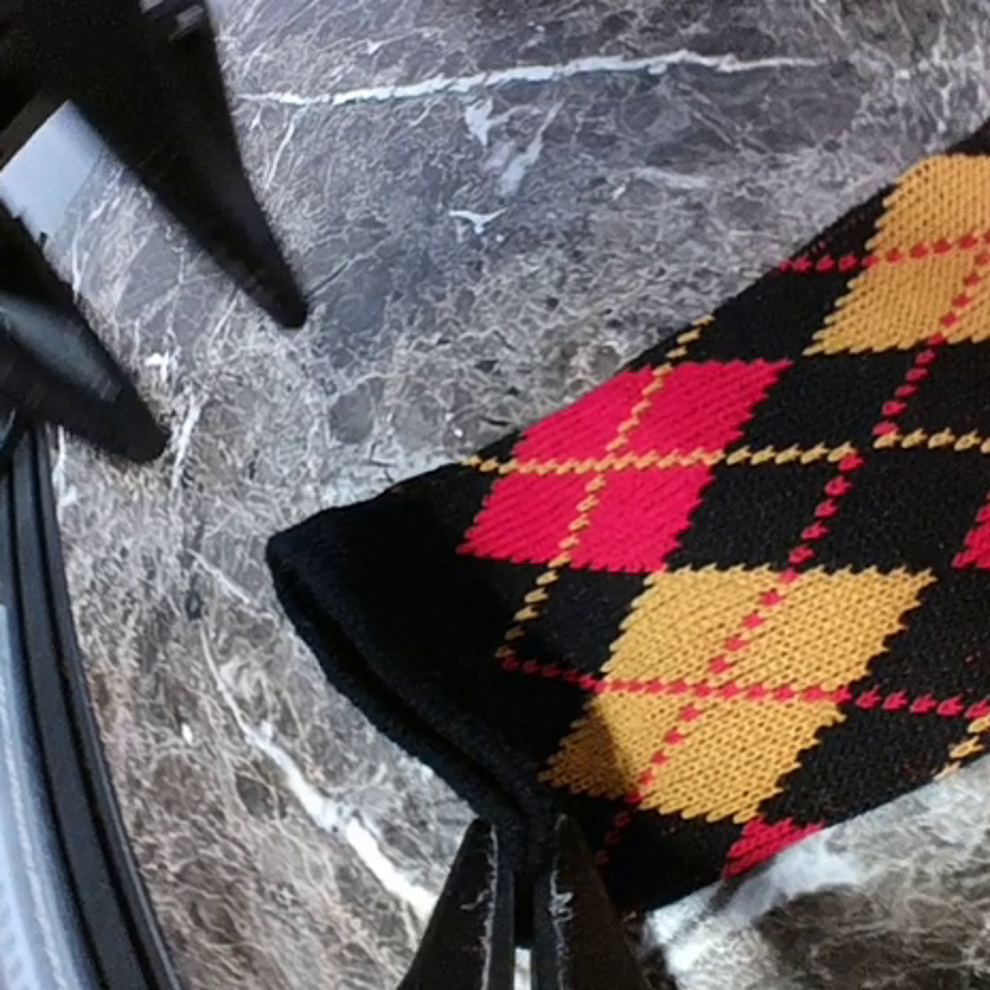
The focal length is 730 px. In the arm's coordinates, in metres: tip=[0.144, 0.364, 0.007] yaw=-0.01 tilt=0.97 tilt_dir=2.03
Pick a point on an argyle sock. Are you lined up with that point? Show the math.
Argyle sock: at (895, 504)
Spot straight below the gripper: (524, 850)
Gap right in the picture ~ 0.055 m
Gap up in the picture ~ 0.042 m
Picture right, in the arm's axes = (cos(yaw), sin(yaw)) = (cos(-0.01), sin(-0.01)) = (1.000, -0.010)
Picture up, in the arm's axes = (-sin(yaw), cos(yaw)) = (0.010, 1.000)
Move = gap right * picture right + gap up * picture up = 0.055 * (1.000, -0.010) + 0.042 * (0.010, 1.000) = (0.055, 0.041) m
Target = tip + move = (0.144, 0.364) + (0.055, 0.041) = (0.199, 0.405) m
Distance to move = sqrt(0.055**2 + 0.041**2) = 0.069 m
Lined up (within 0.02 m)? 0.069 >= 0.02, so no
